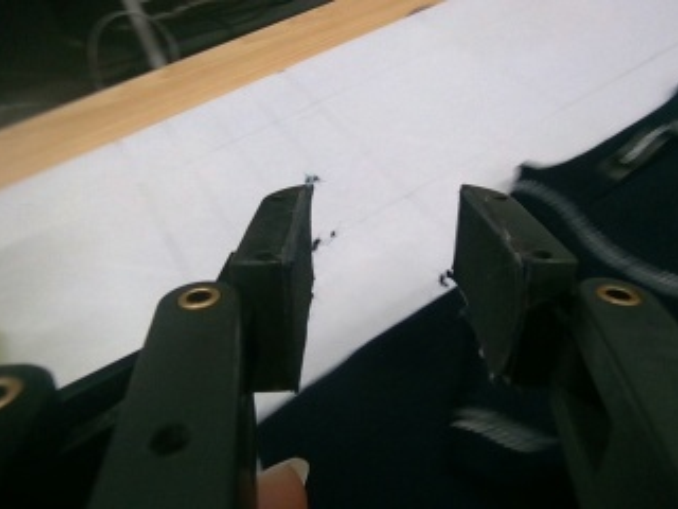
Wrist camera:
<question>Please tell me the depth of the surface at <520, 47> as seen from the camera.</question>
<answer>31.9 centimetres</answer>
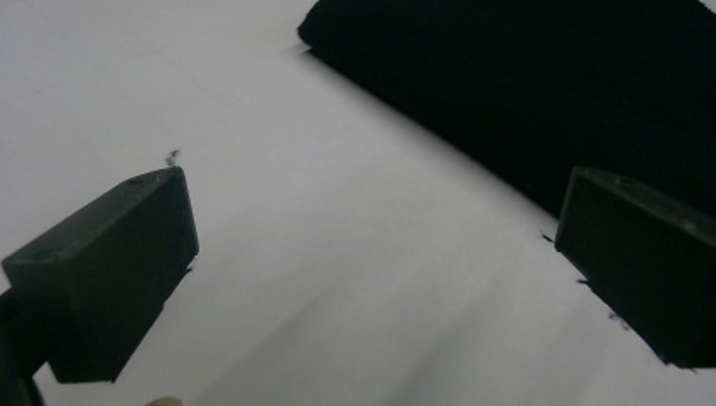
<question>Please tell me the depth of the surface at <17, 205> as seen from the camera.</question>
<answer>13.8 centimetres</answer>
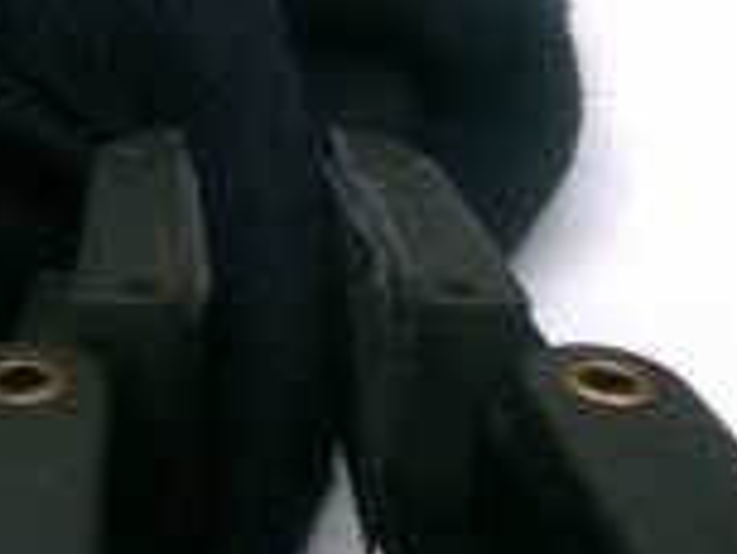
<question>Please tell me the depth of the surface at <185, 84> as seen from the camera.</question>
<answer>10.2 centimetres</answer>
